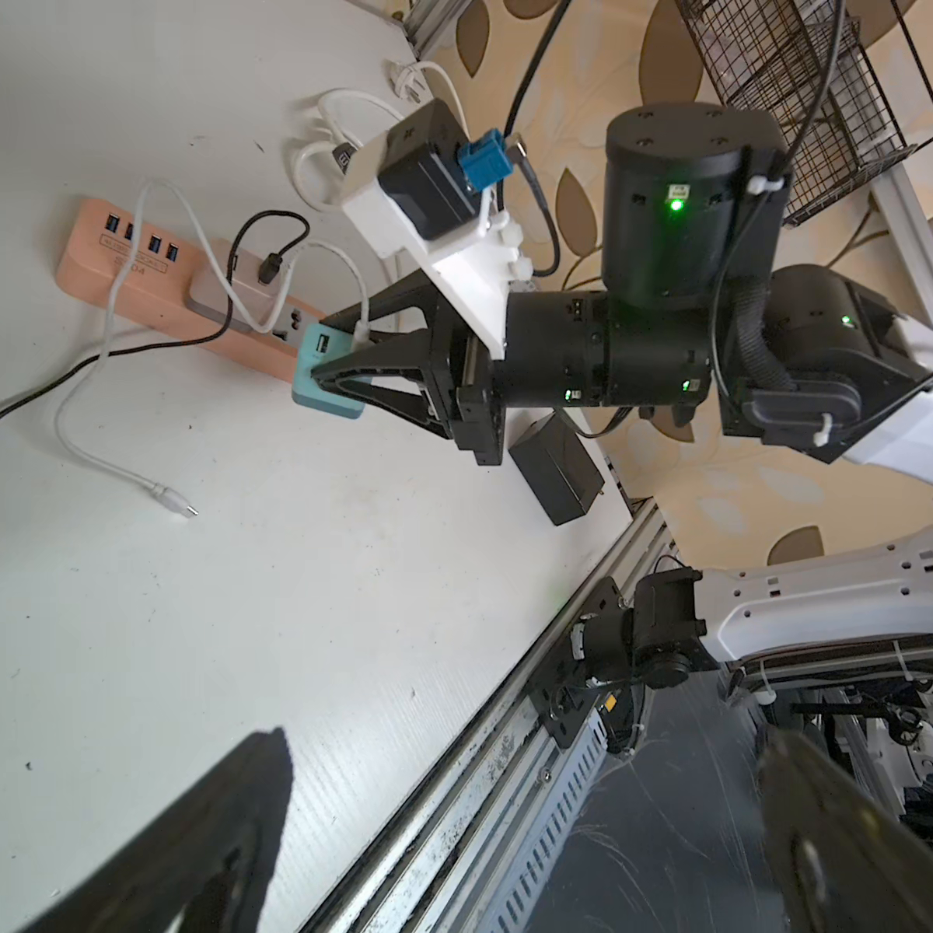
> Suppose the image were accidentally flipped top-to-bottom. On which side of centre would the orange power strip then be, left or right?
left
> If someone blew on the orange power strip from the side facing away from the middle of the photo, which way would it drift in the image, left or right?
right
